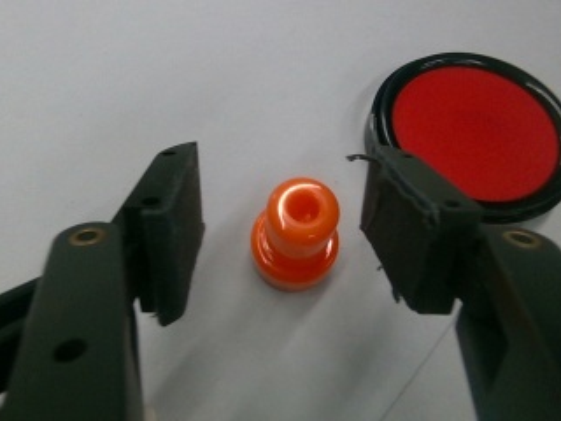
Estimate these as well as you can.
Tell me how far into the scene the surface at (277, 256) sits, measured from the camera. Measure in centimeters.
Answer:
Approximately 10.4 centimetres.
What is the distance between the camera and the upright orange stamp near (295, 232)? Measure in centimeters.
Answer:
Approximately 9.0 centimetres.
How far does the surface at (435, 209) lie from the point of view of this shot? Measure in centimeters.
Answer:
Approximately 6.7 centimetres.
